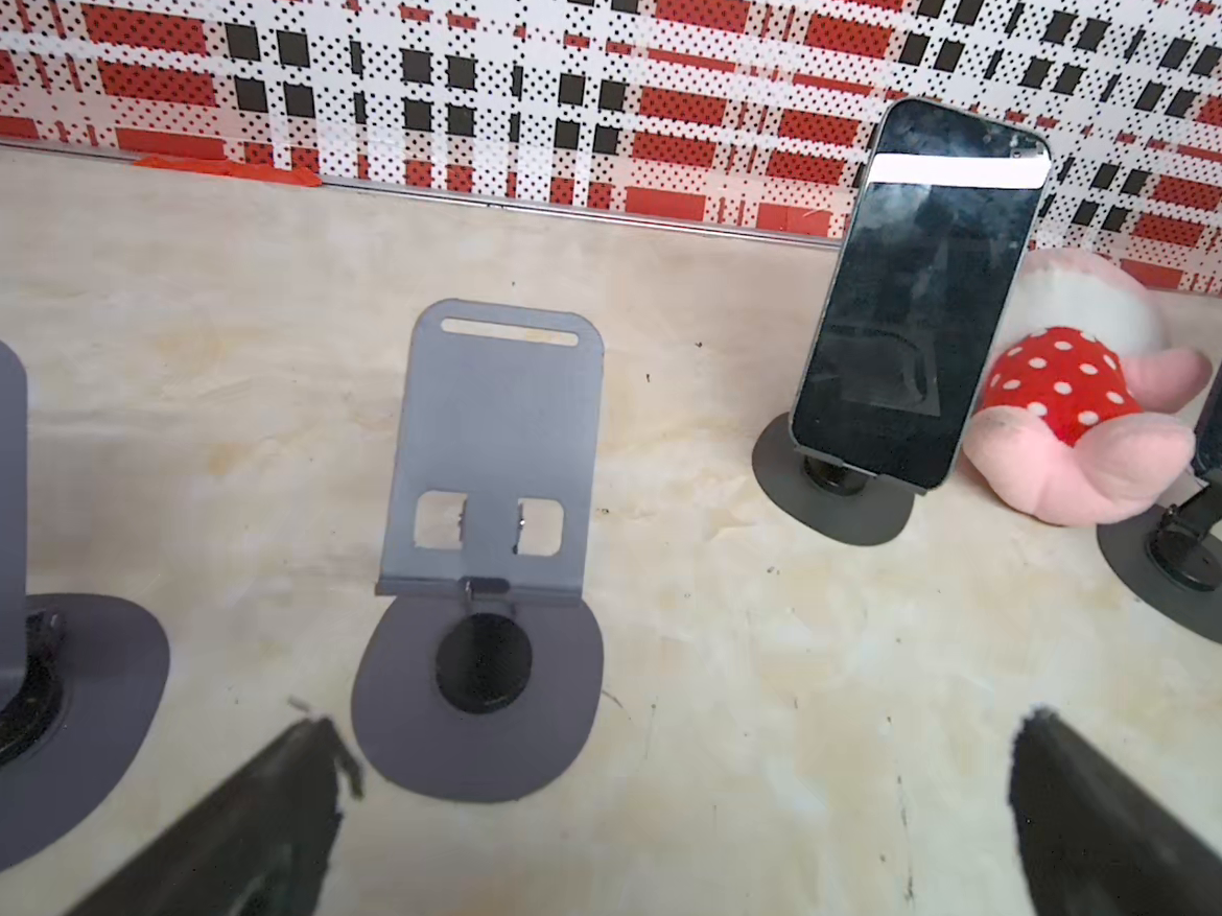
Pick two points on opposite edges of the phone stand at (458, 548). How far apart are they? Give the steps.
True size ≈ 5.8 cm
Edge pixels: (385, 536), (583, 569)
Size in the image = √((583 − 385)² + (569 − 536)²) = 201 px
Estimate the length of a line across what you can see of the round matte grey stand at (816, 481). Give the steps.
True size ≈ 8.0 cm
Edge pixels: (755, 444), (899, 532)
Size in the image = √((899 − 755)² + (532 − 444)²) = 169 px
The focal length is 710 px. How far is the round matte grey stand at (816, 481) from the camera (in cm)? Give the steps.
Depth = focal length × true size / size in the image = 710 × 8.0 / 169 = 33.6 cm
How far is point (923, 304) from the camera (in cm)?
29.7
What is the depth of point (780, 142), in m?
0.582
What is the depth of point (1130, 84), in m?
0.585
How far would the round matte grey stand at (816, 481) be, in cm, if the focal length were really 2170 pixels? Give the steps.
Depth = focal length × true size / size in the image = 2170 × 8.0 / 169 = 102.7 cm
